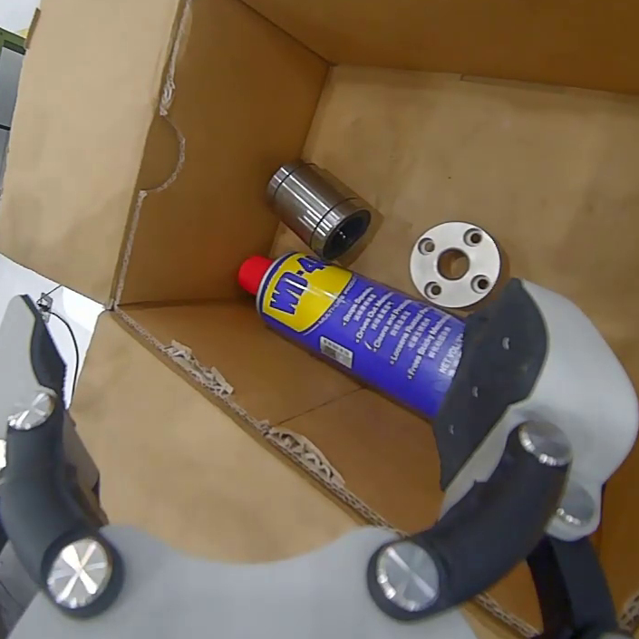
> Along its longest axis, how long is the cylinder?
Around 92 mm.
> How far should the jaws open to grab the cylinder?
Around 50 mm.
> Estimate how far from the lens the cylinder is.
Around 312 mm.
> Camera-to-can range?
Around 280 mm.
